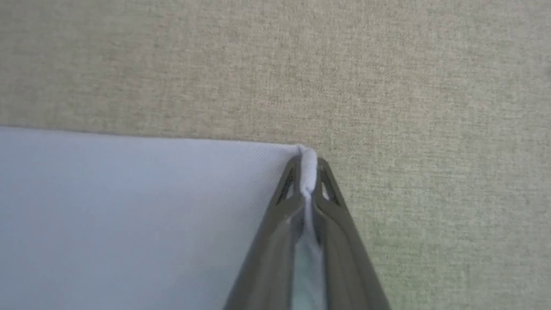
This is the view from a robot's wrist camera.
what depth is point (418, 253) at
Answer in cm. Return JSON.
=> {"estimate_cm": 10.7}
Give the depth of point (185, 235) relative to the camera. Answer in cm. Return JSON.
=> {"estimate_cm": 10.5}
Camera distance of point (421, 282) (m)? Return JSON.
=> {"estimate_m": 0.106}
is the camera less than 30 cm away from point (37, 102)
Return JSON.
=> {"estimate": true}
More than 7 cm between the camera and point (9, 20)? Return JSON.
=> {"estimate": true}
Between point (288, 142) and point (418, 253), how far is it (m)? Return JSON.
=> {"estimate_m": 0.070}
